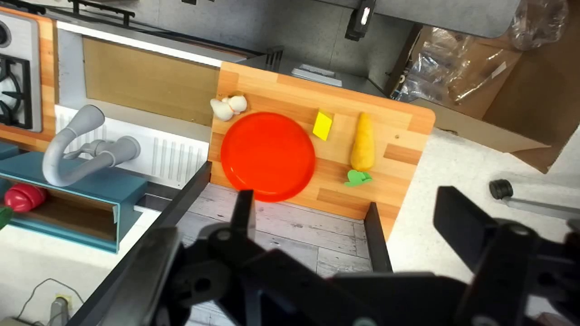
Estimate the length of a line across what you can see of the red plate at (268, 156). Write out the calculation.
True span: about 18.9 cm
Opposite edges: (225, 133), (310, 179)
Span in the image = sqrt((310 - 225)^2 + (179 - 133)^2) = 97 px
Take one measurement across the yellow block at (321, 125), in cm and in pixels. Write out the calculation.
True span: about 4.5 cm
Opposite edges: (318, 137), (326, 113)
Span in the image = sqrt((326 - 318)^2 + (137 - 113)^2) = 25 px
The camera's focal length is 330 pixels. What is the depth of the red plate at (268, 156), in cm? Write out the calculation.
Depth = focal length * true span / span in the image = 330 * 18.9 / 97 = 64.3 cm
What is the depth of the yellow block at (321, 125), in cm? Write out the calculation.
Depth = focal length * true span / span in the image = 330 * 4.5 / 25 = 59.4 cm
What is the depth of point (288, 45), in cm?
117.9
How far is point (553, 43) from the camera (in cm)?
91.2
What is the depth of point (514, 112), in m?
0.979
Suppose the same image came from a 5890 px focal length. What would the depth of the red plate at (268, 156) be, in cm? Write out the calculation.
Depth = focal length * true span / span in the image = 5890 * 18.9 / 97 = 1147.6 cm
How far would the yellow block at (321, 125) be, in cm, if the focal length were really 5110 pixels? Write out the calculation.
Depth = focal length * true span / span in the image = 5110 * 4.5 / 25 = 919.8 cm
